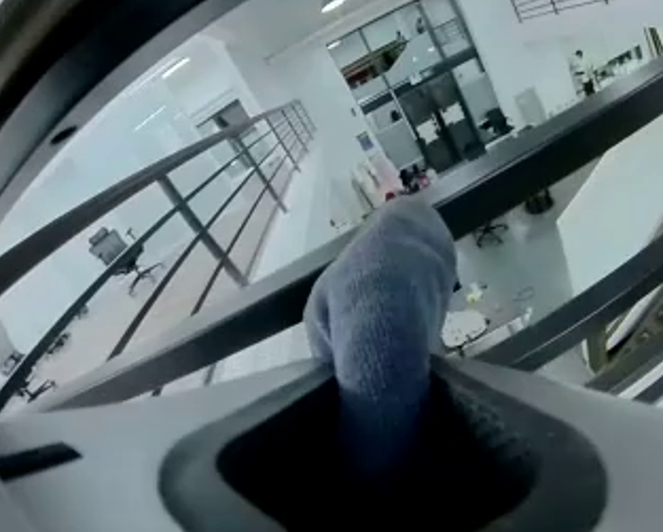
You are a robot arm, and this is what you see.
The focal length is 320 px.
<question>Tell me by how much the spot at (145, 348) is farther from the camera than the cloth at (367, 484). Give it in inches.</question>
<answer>Approx. 7 inches.</answer>
